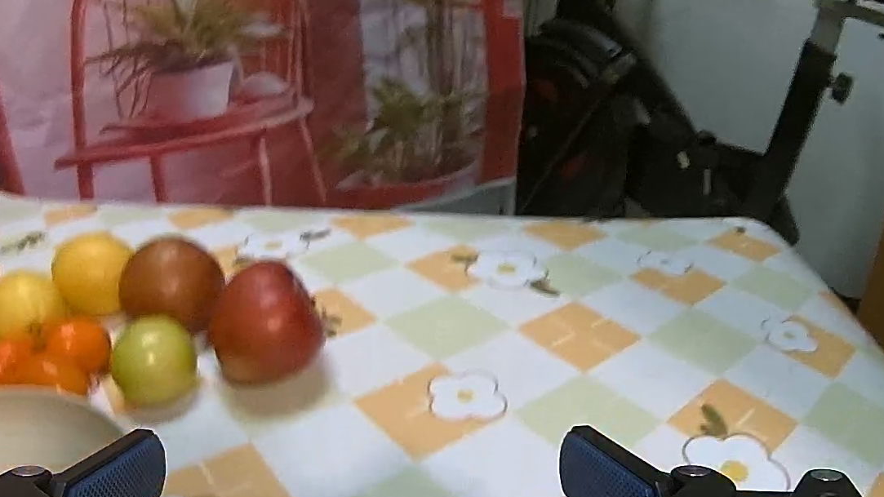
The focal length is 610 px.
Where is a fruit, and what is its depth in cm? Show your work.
Pixel: (265, 329)
Opposite edges: (242, 270), (283, 377)
Apparent size = sqrt((283 - 242)^2 + (377 - 270)^2) = 115 px
Real size: about 5.9 cm
Depth = focal length * real size / apparent size = 610 * 5.9 / 115 = 31.3 cm
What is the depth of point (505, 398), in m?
0.302
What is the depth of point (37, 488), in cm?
8.0
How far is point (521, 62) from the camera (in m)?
1.245
